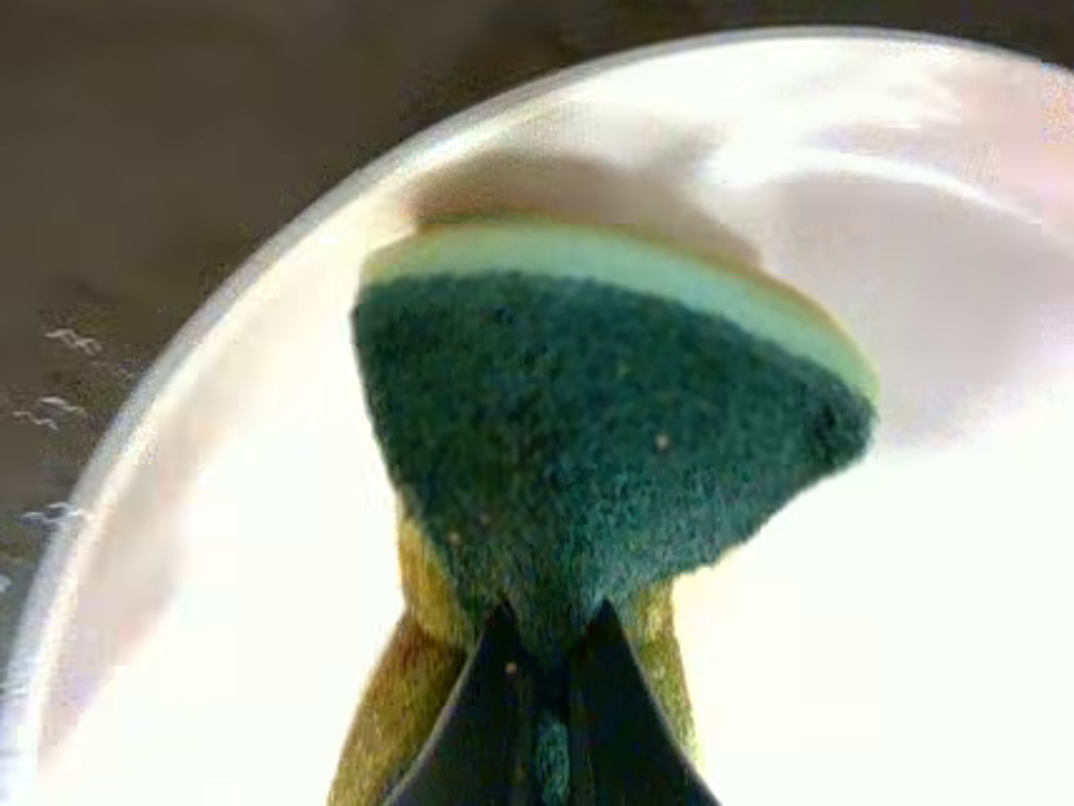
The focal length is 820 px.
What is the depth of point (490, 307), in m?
0.092
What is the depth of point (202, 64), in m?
0.103
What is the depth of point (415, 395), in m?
0.094
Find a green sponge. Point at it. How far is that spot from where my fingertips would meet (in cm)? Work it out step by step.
Where the fingertips would meet: pixel (555, 644), depth ≈ 9.5 cm
Green sponge: pixel (618, 392), depth ≈ 9.4 cm
Ahead = object depth - fingertip depth = 9.4 - 9.5 = -0.1 cm
Right of the fingertips ≈ 0.7 cm
Down from the fingertips ≈ -2.9 cm
Total distance = sqrt(ahead^2 + right^2 + down^2) = sqrt((-0.1)^2 + 0.7^2 + (-2.9)^2) = 3.0 cm
